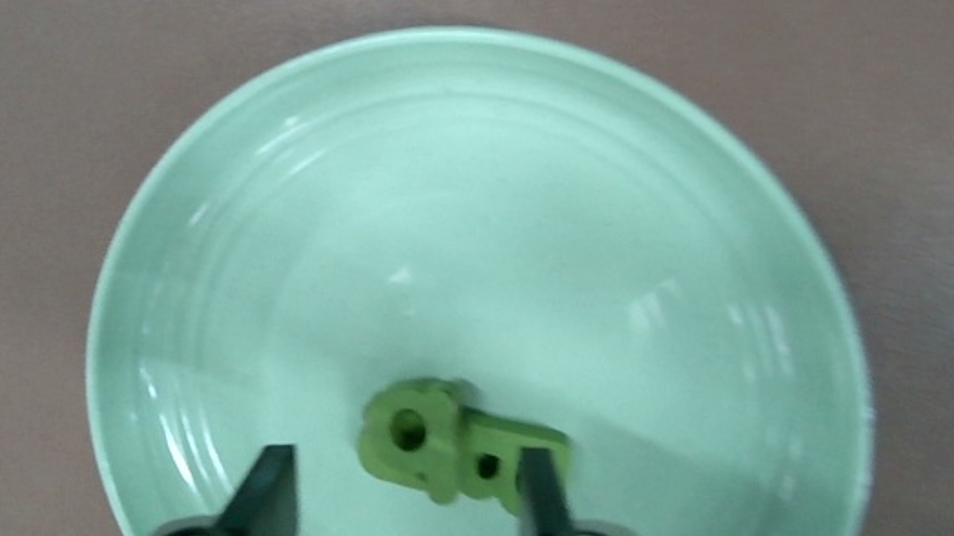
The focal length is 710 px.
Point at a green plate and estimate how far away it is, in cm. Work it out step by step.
Location: (493, 210)
Endpoints: (90, 413), (835, 277)
Span in the image = sqrt((835 - 90)**2 + (413 - 277)**2) = 757 px
True span ~ 19.4 cm
Distance from the camera = focal length * true span / span in the image = 710 * 19.4 / 757 = 18.2 cm
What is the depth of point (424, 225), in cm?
19.4
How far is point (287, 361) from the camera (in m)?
0.208
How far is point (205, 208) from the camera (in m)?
0.192
